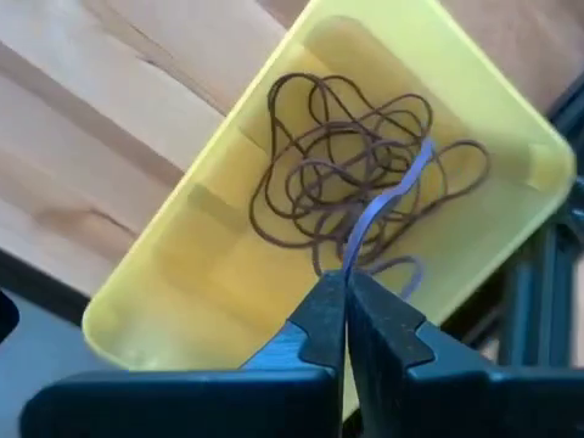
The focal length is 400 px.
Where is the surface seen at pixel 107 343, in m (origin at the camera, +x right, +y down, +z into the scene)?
(-0.076, 0.052, 0.167)

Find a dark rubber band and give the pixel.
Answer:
(351, 217)

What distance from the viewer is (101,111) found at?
19.5 centimetres

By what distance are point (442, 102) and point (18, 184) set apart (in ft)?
0.723

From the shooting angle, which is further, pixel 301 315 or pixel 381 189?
pixel 381 189

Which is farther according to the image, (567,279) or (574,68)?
(574,68)

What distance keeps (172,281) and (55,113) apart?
104 millimetres

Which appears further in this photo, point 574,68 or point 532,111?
point 574,68

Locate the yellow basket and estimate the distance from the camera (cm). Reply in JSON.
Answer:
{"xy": [158, 280], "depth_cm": 23.0}

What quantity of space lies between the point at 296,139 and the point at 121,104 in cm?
8.7

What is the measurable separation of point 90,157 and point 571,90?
0.838 ft

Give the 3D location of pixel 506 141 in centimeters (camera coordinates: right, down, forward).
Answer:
(10.2, -3.7, 18.2)

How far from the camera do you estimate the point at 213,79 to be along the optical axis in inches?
7.63

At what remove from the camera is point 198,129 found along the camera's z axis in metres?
0.202

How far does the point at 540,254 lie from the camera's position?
16.4 centimetres

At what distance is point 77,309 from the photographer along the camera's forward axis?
23.3cm

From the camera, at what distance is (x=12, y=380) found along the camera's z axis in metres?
1.056

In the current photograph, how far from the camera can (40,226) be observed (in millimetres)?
214

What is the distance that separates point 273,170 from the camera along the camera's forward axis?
0.211 meters
